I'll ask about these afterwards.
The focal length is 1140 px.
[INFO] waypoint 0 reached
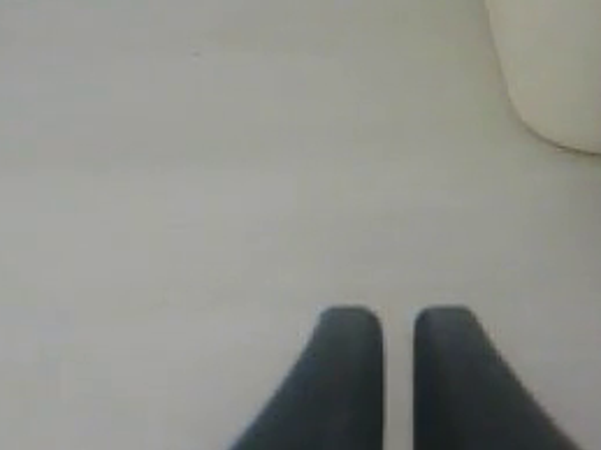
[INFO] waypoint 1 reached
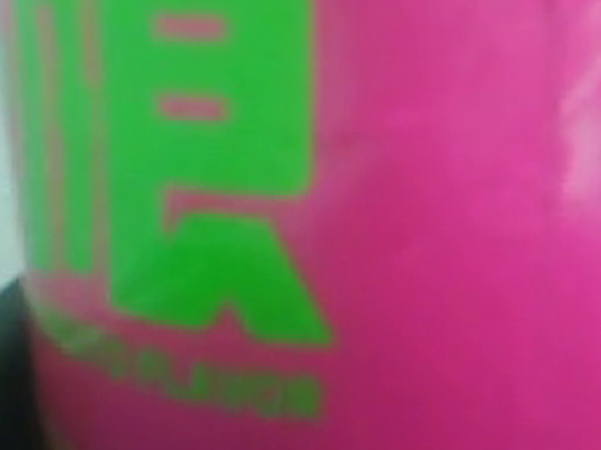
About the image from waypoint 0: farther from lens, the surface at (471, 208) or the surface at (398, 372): surface at (471, 208)
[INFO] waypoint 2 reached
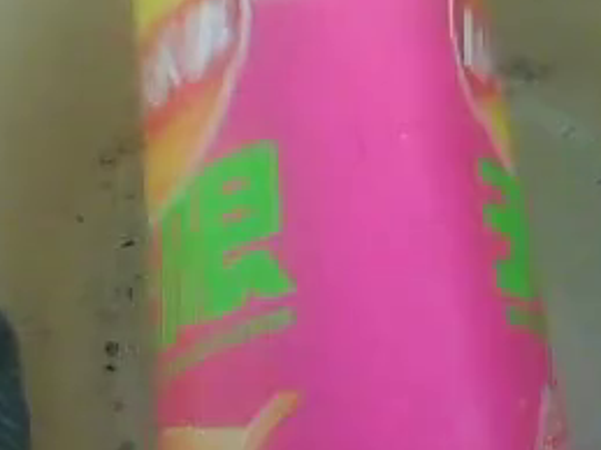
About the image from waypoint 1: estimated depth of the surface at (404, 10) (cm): 7.0
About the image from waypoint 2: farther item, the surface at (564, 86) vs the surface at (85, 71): surface at (564, 86)
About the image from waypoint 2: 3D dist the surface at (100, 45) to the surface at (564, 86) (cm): 12.3
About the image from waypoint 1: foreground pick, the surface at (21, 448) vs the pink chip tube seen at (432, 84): pink chip tube seen at (432, 84)
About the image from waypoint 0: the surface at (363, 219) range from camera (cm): 47.5
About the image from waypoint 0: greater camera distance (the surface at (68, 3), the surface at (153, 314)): surface at (68, 3)
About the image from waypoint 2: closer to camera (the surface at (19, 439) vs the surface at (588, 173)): surface at (19, 439)
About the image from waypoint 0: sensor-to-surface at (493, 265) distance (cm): 44.3
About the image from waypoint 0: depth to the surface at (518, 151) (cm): 50.4
